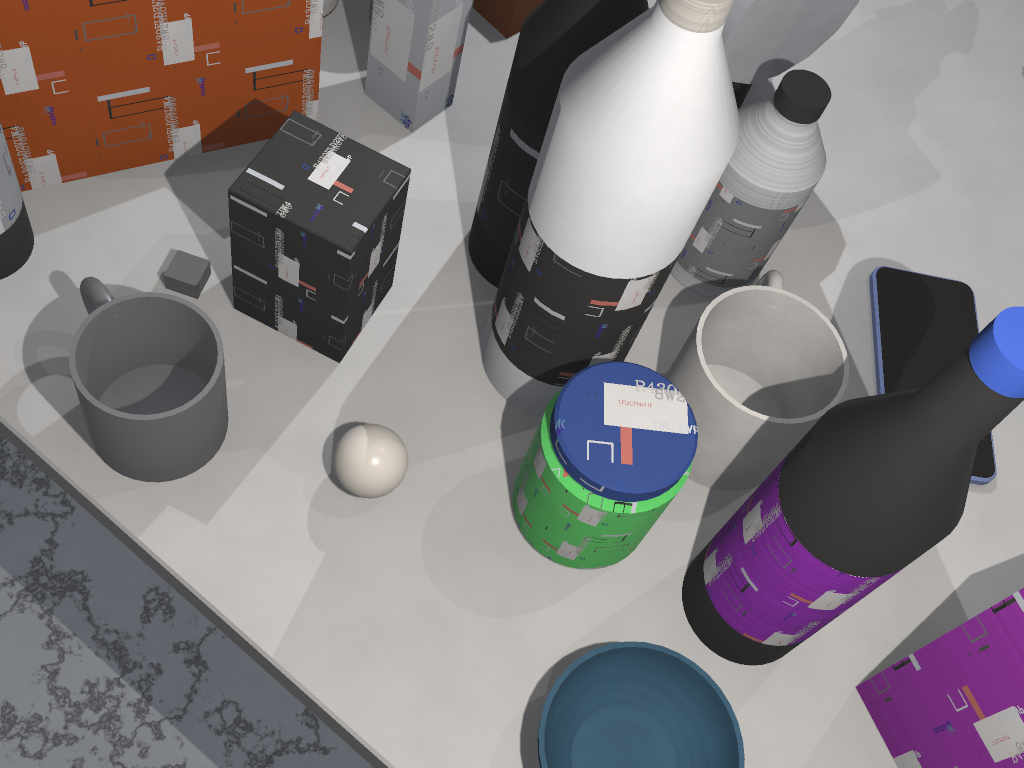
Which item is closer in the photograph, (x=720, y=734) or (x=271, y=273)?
(x=720, y=734)

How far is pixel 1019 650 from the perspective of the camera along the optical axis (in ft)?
1.74

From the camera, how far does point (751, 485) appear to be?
716 mm

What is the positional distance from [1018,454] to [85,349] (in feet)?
1.94

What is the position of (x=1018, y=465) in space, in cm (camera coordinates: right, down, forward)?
(33.8, 5.4, 76.6)

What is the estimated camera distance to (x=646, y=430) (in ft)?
1.96

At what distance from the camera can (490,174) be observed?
2.281ft

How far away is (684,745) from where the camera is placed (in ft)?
2.05

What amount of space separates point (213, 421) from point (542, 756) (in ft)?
0.82

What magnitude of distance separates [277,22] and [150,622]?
0.76 m

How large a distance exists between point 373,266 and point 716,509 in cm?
25.6

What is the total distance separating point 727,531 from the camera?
0.61m

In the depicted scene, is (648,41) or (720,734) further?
(720,734)

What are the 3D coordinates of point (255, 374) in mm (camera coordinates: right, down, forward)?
(-155, -6, 696)

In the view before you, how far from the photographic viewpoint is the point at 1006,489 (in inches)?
29.71

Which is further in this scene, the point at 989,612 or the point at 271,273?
the point at 271,273

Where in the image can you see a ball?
(370, 460)

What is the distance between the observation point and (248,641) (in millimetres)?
619
